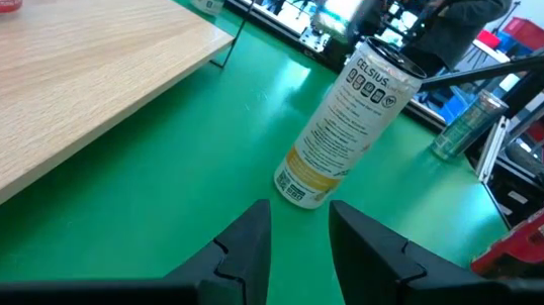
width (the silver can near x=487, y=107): 5.2 cm
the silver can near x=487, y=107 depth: 60.0 cm
